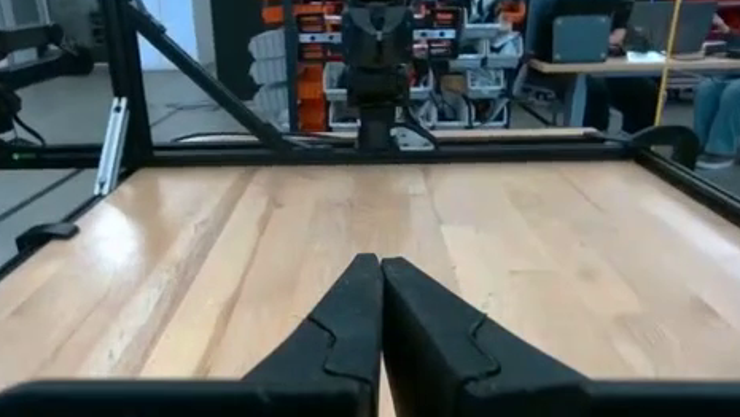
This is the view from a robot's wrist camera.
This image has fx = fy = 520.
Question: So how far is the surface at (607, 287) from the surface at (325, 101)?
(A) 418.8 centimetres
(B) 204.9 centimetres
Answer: (B) 204.9 centimetres

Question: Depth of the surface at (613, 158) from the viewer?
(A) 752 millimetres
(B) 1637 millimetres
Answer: (A) 752 millimetres

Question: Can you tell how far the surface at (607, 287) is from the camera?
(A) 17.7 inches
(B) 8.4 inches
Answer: (A) 17.7 inches

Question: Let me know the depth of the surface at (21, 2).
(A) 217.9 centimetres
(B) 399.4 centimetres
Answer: (B) 399.4 centimetres

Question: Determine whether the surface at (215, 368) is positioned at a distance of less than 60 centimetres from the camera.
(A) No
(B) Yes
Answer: (B) Yes

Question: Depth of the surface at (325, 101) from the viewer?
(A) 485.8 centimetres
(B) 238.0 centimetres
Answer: (B) 238.0 centimetres

